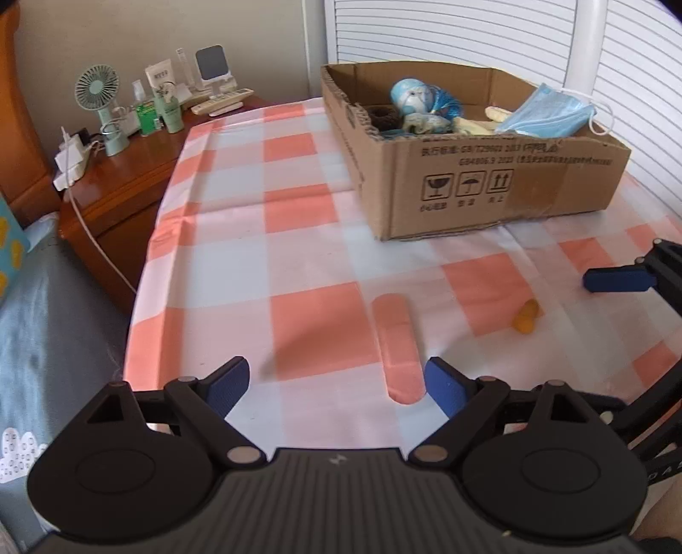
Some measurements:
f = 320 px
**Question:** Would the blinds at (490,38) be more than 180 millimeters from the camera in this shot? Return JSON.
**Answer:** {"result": true}

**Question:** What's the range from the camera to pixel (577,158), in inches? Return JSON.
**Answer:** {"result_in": 7}

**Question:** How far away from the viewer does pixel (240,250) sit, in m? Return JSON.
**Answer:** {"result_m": 0.22}

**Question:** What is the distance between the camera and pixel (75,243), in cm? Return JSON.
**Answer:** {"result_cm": 40}

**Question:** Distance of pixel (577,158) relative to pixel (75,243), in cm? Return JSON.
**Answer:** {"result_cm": 67}

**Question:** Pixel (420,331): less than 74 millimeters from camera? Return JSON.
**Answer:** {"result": false}

